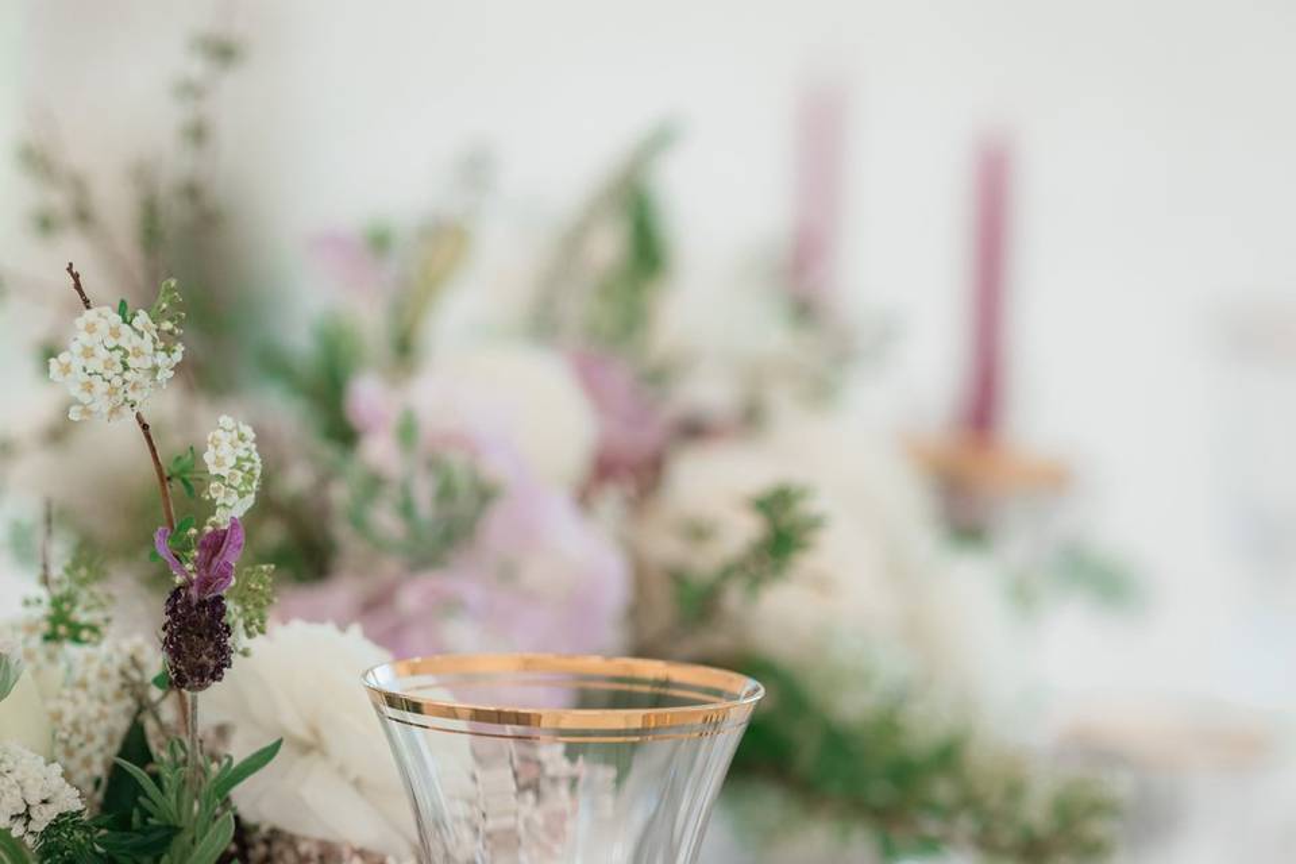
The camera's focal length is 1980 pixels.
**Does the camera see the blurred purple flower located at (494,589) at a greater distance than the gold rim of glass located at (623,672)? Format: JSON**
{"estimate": true}

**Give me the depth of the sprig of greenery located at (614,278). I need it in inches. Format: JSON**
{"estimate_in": 27.8}

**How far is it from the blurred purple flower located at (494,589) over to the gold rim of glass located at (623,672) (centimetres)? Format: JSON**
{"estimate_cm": 13.9}

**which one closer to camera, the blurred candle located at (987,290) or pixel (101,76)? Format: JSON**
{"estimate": "blurred candle located at (987,290)"}

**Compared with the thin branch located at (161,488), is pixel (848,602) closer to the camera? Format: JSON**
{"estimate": false}

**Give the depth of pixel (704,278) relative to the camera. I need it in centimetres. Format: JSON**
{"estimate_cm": 73.5}

